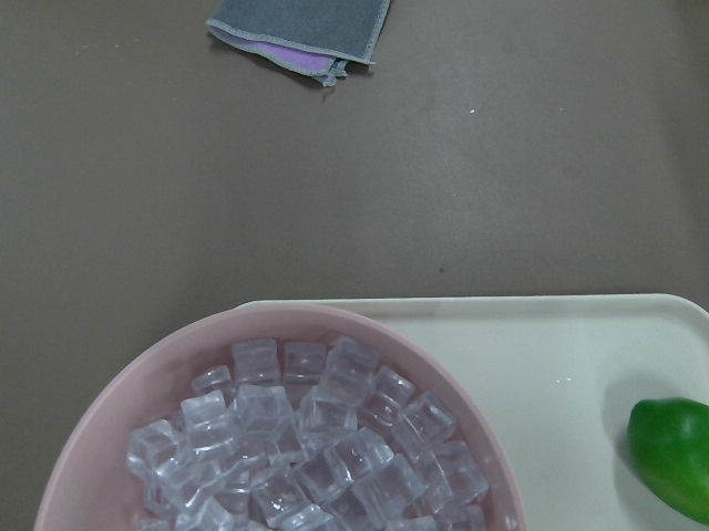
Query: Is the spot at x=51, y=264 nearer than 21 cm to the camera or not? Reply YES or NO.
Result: NO
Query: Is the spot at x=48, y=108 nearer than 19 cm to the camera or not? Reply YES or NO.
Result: NO
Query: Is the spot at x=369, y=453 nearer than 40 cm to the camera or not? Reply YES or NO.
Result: YES
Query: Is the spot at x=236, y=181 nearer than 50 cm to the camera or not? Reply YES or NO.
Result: YES
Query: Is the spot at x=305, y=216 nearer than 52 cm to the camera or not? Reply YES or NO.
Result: YES
